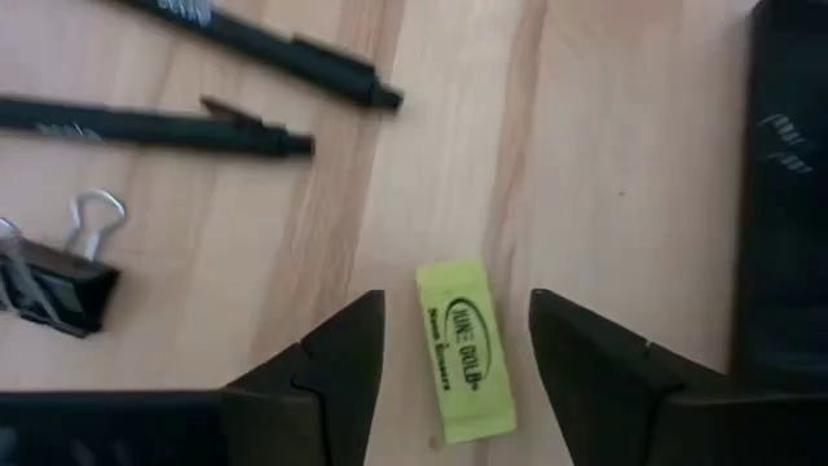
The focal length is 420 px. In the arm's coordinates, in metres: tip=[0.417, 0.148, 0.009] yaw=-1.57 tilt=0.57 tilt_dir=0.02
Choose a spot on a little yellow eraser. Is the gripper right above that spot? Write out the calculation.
Little yellow eraser: pixel (462, 348)
Where the gripper would land: (452, 306)
Gap right in the picture ~ 0.003 m
Gap up in the picture ~ -0.012 m
Picture right, in the arm's axes = (cos(yaw), sin(yaw)) = (cos(-1.57), sin(-1.57)) = (0.001, -1.000)
Picture up, in the arm's axes = (-sin(yaw), cos(yaw)) = (1.000, 0.001)
Move = gap right * picture right + gap up * picture up = 0.003 * (0.001, -1.000) + (-0.012) * (1.000, 0.001) = (-0.012, -0.003) m
New position = tip + move = (0.417, 0.148) + (-0.012, -0.003) = (0.405, 0.145) m
Distance to move = sqrt((-0.012)**2 + (-0.003)**2) = 0.012 m
Lined up (within 0.02 m)? 0.012 < 0.02, so yes
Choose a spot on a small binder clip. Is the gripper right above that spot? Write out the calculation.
Small binder clip: pixel (53, 280)
Where the gripper would land: (452, 306)
Gap right in the picture ~ -0.106 m
Gap up in the picture ~ 0.005 m
Picture right, in the arm's axes = (cos(yaw), sin(yaw)) = (cos(-1.57), sin(-1.57)) = (0.001, -1.000)
Picture up, in the arm's axes = (-sin(yaw), cos(yaw)) = (1.000, 0.001)
Move = gap right * picture right + gap up * picture up = -0.106 * (0.001, -1.000) + 0.005 * (1.000, 0.001) = (0.005, 0.106) m
New position = tip + move = (0.417, 0.148) + (0.005, 0.106) = (0.422, 0.254) m
Distance to move = sqrt(0.005**2 + 0.106**2) = 0.106 m
Lined up (within 0.02 m)? 0.106 >= 0.02, so no
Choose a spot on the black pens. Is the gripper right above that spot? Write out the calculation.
Black pens: pixel (154, 127)
Where the gripper would land: (452, 306)
Gap right in the picture ~ -0.089 m
Gap up in the picture ~ 0.051 m
Picture right, in the arm's axes = (cos(yaw), sin(yaw)) = (cos(-1.57), sin(-1.57)) = (0.001, -1.000)
Picture up, in the arm's axes = (-sin(yaw), cos(yaw)) = (1.000, 0.001)
Move = gap right * picture right + gap up * picture up = -0.089 * (0.001, -1.000) + 0.051 * (1.000, 0.001) = (0.051, 0.089) m
New position = tip + move = (0.417, 0.148) + (0.051, 0.089) = (0.468, 0.237) m
Distance to move = sqrt(0.051**2 + 0.089**2) = 0.103 m
Lined up (within 0.02 m)? 0.103 >= 0.02, so no
